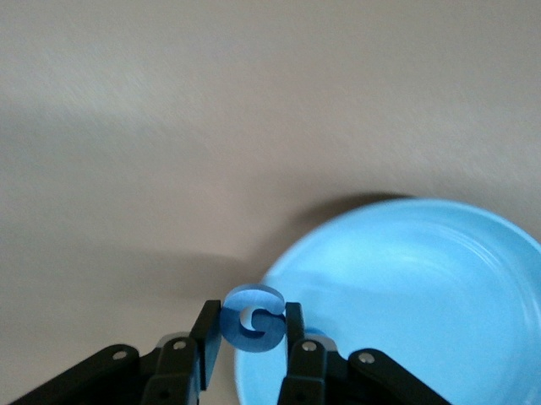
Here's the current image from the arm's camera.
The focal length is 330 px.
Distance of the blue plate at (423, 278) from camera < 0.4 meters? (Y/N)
Y

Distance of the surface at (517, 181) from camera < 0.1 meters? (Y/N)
N

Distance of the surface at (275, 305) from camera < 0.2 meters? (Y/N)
Y

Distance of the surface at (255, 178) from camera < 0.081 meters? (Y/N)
N

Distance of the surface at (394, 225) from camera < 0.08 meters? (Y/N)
N

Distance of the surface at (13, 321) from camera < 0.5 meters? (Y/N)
Y

